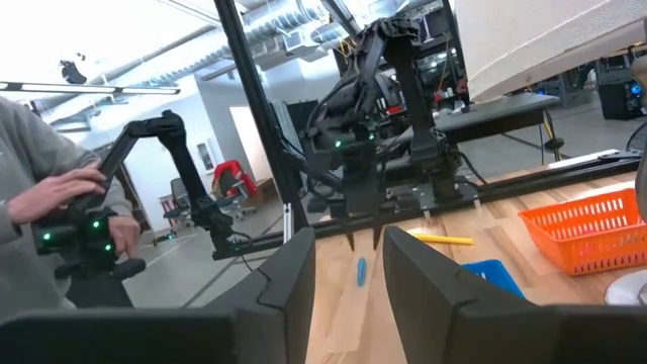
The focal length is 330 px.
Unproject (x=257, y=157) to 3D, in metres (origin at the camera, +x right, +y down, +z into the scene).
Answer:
(-1.041, -0.460, 5.459)

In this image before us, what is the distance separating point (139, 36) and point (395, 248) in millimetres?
4942

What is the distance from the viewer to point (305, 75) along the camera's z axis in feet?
16.428

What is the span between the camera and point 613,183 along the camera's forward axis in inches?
24.01

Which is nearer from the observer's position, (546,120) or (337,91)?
(337,91)

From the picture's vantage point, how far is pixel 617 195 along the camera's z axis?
0.453 meters

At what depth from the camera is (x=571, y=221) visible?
46.8cm

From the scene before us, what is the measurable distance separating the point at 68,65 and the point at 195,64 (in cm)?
145.4

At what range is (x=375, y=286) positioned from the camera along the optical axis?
1.707 feet

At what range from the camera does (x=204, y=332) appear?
3.5 centimetres

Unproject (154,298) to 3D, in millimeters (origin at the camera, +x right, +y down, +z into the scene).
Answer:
(-1535, 1054, 3020)

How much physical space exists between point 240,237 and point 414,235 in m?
0.496

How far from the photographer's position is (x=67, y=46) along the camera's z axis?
11.990 ft

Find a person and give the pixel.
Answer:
(40,202)

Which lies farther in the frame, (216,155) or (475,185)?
(216,155)

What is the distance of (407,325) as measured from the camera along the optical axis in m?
0.085

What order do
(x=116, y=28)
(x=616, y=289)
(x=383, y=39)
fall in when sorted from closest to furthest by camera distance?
1. (x=616, y=289)
2. (x=383, y=39)
3. (x=116, y=28)

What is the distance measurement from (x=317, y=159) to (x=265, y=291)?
0.417m
